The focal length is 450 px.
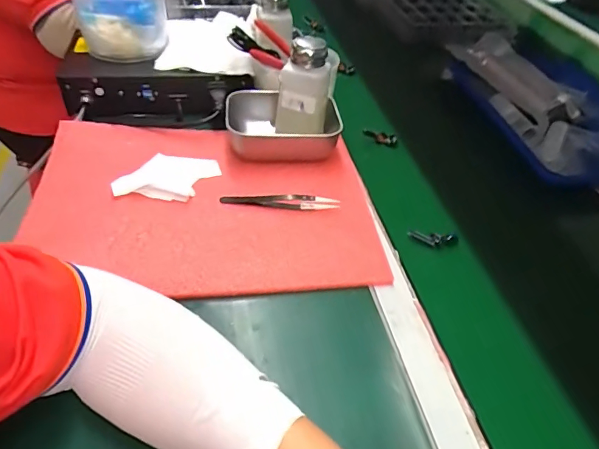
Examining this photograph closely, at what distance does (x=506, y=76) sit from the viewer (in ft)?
2.43

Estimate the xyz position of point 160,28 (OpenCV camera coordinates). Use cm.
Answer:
(-18.6, -26.3, 59.7)

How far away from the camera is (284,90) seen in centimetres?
50.0

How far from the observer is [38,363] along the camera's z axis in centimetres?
25.9

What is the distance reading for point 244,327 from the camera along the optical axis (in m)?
0.38

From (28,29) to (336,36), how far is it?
52.3 centimetres

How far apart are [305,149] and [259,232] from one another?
0.13 meters

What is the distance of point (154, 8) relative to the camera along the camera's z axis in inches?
22.24

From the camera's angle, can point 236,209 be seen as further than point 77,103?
No

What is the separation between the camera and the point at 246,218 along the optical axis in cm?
46.0

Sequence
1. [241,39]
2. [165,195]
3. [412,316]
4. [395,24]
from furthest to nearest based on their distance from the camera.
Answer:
[395,24] → [241,39] → [165,195] → [412,316]

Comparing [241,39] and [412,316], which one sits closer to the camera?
[412,316]

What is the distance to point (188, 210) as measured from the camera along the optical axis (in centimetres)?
46.2

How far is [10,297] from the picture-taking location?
24.1 cm

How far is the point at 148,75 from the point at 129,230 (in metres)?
0.23

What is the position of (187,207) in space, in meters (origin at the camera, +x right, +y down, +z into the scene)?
(-0.117, -0.017, 0.465)

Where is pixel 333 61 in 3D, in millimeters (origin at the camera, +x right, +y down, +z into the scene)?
(44, -210, 573)

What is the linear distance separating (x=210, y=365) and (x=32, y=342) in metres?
0.10

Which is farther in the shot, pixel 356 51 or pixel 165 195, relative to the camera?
pixel 356 51

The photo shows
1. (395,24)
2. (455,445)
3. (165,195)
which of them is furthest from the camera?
(395,24)

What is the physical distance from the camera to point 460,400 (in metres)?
0.35

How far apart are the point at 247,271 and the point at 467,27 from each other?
0.75 metres

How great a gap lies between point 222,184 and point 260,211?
6.2 cm
